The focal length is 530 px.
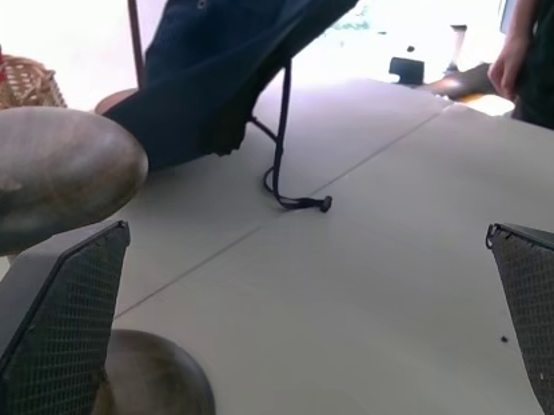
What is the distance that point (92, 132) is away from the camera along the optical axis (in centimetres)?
23.7

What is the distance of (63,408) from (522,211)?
1.774 ft

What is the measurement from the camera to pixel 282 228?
494 millimetres

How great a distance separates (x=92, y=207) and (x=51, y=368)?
0.148 meters

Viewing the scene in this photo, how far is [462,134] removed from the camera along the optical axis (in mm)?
702

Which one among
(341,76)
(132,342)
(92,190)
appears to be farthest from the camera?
(341,76)

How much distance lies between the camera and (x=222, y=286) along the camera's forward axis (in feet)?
1.415

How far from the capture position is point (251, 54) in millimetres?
378

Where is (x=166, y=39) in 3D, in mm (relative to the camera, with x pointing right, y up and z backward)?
(-87, 131, -405)

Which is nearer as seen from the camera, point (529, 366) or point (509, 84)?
point (529, 366)

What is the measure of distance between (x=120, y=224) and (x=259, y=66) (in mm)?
308

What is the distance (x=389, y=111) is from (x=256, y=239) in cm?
36.5

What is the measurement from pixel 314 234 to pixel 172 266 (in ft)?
0.434

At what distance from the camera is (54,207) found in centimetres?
19.6

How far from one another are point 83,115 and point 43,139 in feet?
0.120

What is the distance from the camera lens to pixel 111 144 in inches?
9.16

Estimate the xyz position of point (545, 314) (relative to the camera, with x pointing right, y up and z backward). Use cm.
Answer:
(4.3, -1.7, -8.5)

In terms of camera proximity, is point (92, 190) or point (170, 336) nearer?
point (92, 190)

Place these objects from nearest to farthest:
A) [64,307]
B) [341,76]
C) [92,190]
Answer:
[64,307], [92,190], [341,76]

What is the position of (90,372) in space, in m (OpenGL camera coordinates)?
(-0.029, -0.026, -0.081)

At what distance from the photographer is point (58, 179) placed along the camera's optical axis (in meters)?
0.202

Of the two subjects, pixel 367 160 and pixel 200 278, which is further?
pixel 367 160

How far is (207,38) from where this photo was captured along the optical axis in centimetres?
40.4
